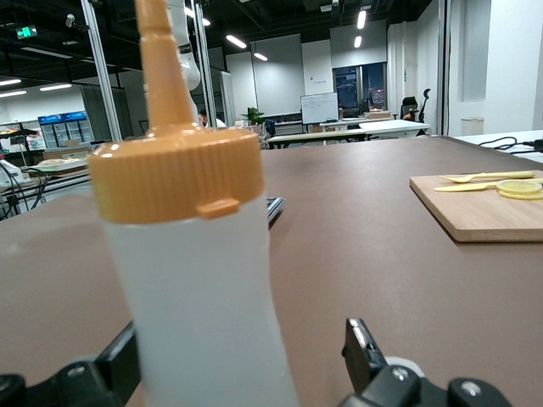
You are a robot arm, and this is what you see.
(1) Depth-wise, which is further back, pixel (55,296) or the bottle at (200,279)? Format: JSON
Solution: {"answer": "pixel (55,296)"}
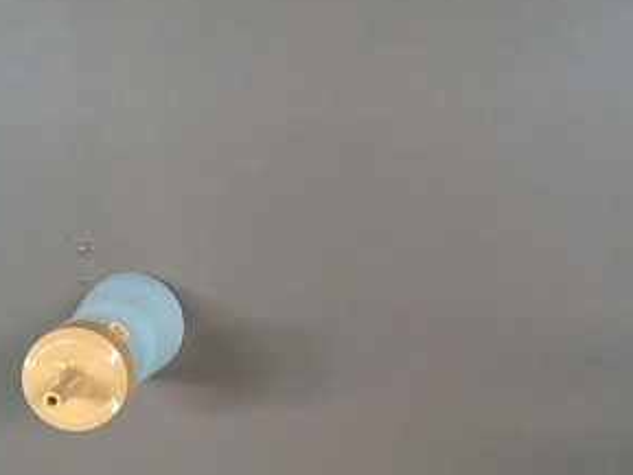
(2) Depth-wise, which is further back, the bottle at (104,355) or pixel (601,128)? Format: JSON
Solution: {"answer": "pixel (601,128)"}
